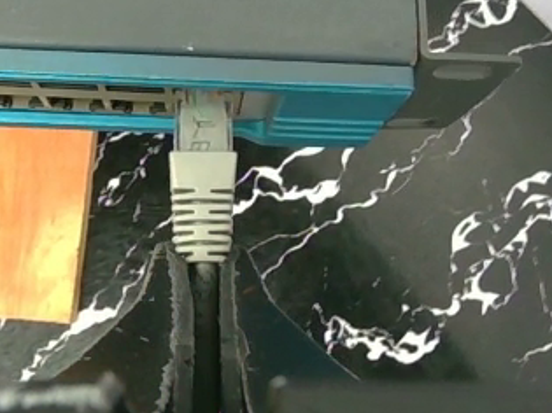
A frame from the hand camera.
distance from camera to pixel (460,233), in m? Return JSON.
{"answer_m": 0.430}
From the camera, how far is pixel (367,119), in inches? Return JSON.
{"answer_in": 5.8}
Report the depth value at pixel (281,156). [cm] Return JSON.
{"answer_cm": 43.5}
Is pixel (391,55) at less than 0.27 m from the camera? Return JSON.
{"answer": true}
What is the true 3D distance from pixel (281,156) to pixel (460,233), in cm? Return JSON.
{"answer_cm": 11.9}
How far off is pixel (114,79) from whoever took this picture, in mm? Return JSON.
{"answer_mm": 121}
